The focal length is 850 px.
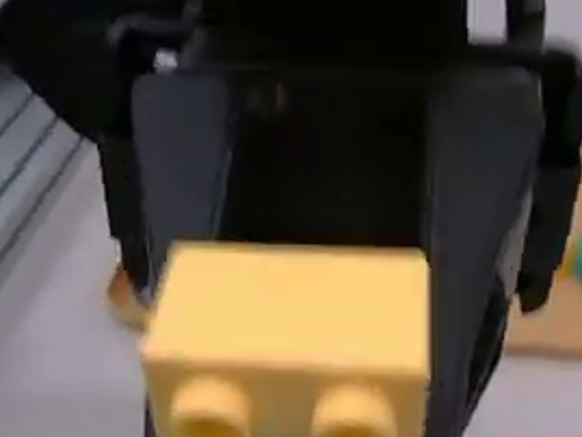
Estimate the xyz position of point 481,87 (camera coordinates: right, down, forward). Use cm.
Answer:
(3.5, -2.4, 15.4)

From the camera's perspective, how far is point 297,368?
0.299 feet

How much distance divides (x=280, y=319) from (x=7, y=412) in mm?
481

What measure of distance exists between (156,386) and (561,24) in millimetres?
794

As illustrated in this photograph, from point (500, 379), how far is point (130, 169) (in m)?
0.40

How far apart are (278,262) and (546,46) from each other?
98 millimetres

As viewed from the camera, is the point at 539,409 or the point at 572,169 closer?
the point at 572,169

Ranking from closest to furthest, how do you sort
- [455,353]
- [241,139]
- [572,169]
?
[455,353], [241,139], [572,169]

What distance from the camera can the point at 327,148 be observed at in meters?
0.17

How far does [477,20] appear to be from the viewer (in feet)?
2.67

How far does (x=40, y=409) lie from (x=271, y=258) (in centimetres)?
46.9

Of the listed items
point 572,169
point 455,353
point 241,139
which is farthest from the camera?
point 572,169

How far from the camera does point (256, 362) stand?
0.09 meters

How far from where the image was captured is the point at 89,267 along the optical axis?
0.65 meters

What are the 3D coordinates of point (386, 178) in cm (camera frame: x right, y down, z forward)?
(1.9, -0.8, 16.8)

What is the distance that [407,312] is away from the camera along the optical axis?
0.316 feet

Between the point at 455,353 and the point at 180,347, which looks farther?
the point at 455,353

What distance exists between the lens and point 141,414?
52.5 centimetres

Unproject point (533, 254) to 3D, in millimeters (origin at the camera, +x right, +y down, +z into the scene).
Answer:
(55, 8, 188)

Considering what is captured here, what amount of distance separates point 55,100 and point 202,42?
0.385 ft

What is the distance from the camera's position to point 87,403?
0.54 meters

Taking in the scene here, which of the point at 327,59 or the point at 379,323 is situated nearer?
the point at 379,323

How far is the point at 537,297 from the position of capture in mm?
198
